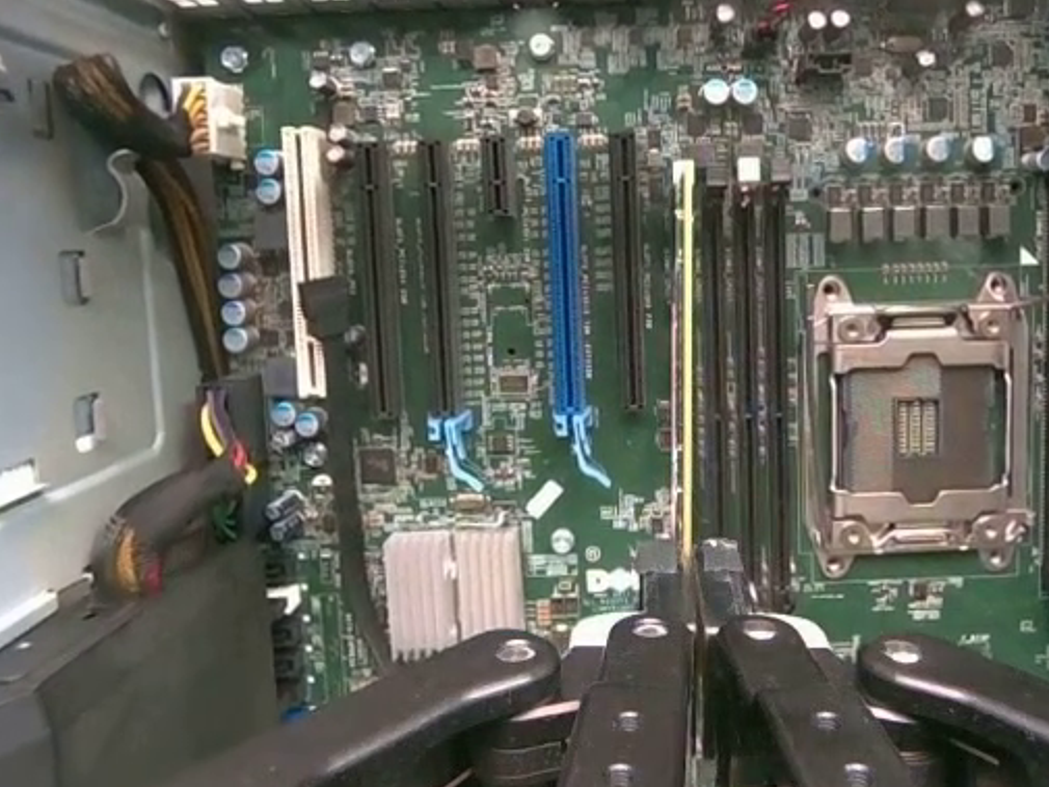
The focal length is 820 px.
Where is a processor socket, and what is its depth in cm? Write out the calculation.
Position in the image: (915, 422)
Edge pixels: (913, 307), (917, 552)
Size in pixels = sqrt((917 - 913)^2 + (552 - 307)^2) = 245 px
Real size: about 8.4 cm
Depth = focal length * real size / size in pixels = 820 * 8.4 / 245 = 28.1 cm
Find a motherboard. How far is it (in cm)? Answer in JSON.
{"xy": [499, 115], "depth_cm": 26.9}
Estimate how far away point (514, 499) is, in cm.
27.9
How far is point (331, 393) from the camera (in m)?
0.260
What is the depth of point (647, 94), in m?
0.269
